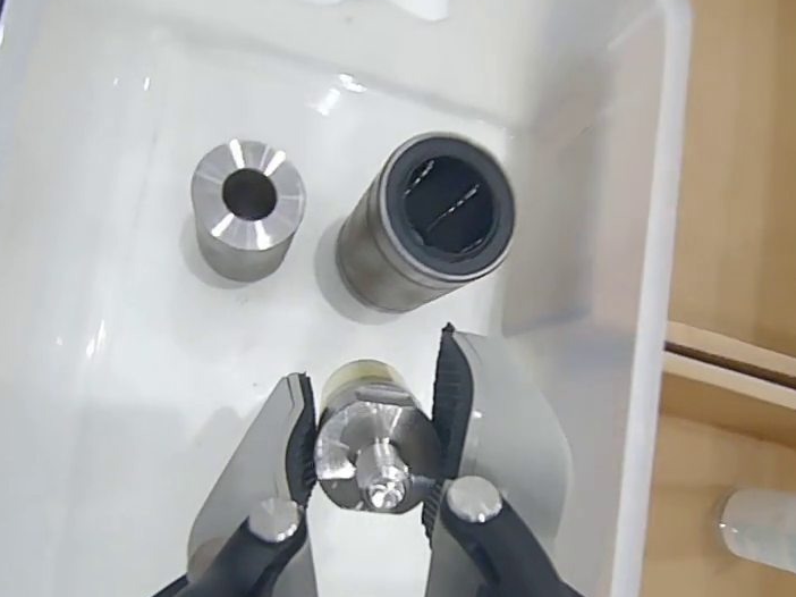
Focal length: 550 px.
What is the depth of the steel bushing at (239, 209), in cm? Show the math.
Real span ≈ 3.6 cm
Opposite edges: (193, 209), (304, 209)
Span in pixels = 304 - 193 = 111 px
Distance = focal length · real span / span in pixels = 550 · 3.6 / 111 = 17.8 cm
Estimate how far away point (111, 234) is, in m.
0.217
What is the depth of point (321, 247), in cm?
24.2
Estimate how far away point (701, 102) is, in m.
0.304
